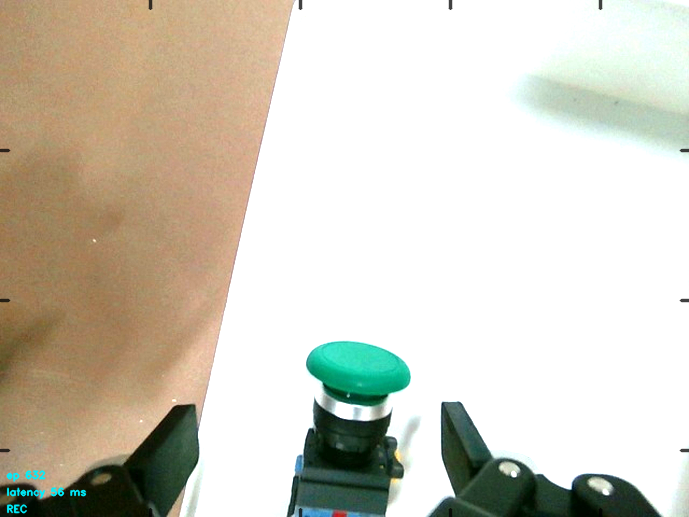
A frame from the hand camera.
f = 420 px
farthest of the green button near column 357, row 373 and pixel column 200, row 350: Pixel column 200, row 350
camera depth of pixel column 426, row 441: 18.1 centimeters
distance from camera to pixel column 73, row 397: 25.3 centimeters
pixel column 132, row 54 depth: 23.6 centimeters
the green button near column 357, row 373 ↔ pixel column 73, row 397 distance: 20.7 centimeters
